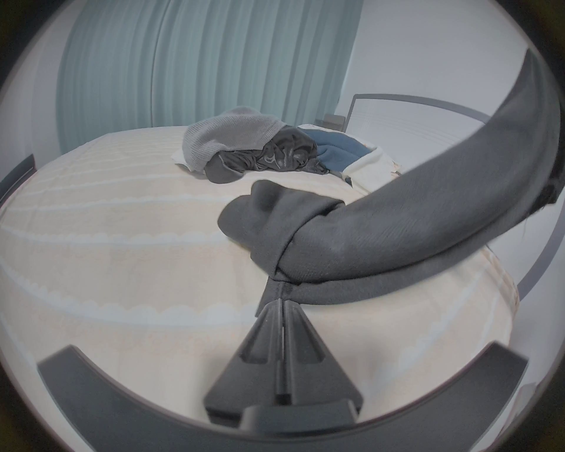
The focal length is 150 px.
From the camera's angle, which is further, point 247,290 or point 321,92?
point 321,92

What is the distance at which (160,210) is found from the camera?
0.511ft

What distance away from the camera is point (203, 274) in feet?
0.366

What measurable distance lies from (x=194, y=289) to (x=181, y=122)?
1.580m

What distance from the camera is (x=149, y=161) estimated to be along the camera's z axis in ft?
0.856

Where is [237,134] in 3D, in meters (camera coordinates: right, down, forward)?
(-0.075, -0.153, 0.231)

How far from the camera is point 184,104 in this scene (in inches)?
37.42

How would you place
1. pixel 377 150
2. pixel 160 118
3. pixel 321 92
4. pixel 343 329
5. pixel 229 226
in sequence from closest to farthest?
1. pixel 343 329
2. pixel 229 226
3. pixel 377 150
4. pixel 160 118
5. pixel 321 92

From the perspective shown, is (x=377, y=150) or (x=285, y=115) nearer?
(x=377, y=150)

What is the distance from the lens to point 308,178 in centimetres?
32.5

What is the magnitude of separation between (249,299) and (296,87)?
1.616 m

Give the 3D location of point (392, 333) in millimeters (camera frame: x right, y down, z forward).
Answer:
(94, 92, 94)

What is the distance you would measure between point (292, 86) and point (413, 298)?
1606 mm

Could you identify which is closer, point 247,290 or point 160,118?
point 247,290

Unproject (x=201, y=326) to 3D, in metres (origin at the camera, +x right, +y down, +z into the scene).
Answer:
(-0.053, 0.067, 0.082)

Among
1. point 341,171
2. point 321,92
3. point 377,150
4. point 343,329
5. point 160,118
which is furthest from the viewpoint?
point 321,92

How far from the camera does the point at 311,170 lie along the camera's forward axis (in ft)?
1.197

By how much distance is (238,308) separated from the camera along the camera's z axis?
98 millimetres

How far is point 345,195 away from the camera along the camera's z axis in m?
0.294

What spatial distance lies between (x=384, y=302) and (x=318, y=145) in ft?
1.194

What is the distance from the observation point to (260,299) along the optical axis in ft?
0.348

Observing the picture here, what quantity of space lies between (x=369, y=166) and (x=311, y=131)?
0.182 m

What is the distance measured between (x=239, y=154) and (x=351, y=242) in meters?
0.244
